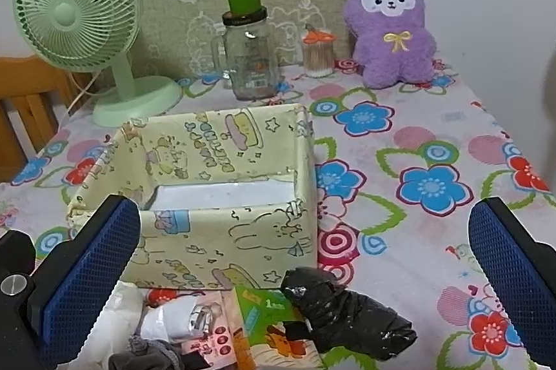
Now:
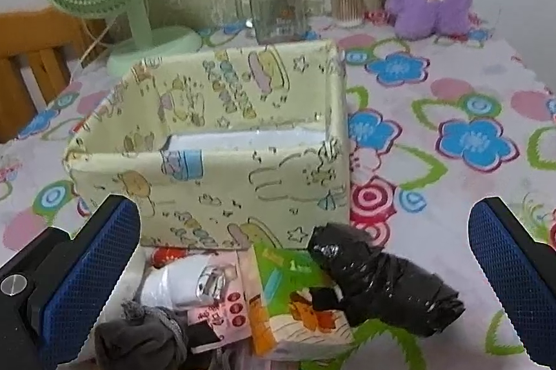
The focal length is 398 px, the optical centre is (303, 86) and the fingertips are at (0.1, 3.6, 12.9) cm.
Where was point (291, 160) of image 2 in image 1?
[264, 218]
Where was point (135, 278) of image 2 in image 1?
[135, 316]
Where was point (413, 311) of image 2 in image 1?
[370, 340]
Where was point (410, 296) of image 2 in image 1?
[367, 327]
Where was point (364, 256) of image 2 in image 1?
[327, 295]
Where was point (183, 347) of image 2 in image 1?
out of view
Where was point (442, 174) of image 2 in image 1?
[401, 219]
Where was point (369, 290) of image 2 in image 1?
[332, 323]
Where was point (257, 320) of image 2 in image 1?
[240, 349]
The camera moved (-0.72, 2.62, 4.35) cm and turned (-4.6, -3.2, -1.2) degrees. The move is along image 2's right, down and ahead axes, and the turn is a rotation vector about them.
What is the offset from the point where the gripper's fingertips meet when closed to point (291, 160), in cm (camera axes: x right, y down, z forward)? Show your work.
In image 1: (264, 218)
Lens distortion: too large to triangulate
Depth by eye ≈ 22.7 cm
Right of the camera = (x − centre x) × depth ÷ focal length = (291 − 303) × 22.7 ÷ 398 = -0.7 cm
Down from the camera = (y − centre y) × depth ÷ focal length = (160 − 86) × 22.7 ÷ 398 = 4.2 cm
From the fingertips = (right, down, depth) − fingertips = (-0.7, 4.2, 22.7) − (0.1, 3.6, 12.9) = (-0.8, 0.6, 9.8) cm
Would the fingertips close on that exact spot? no
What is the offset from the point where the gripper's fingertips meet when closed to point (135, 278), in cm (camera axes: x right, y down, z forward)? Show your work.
In image 1: (135, 316)
Lens distortion: too large to triangulate
Depth by eye ≈ 23.3 cm
Right of the camera ≈ -11.5 cm
Down from the camera ≈ 13.2 cm
From the fingertips = (right, down, depth) − fingertips = (-11.5, 13.2, 23.3) − (0.1, 3.6, 12.9) = (-11.6, 9.6, 10.4) cm
Would the fingertips close on that exact spot? no
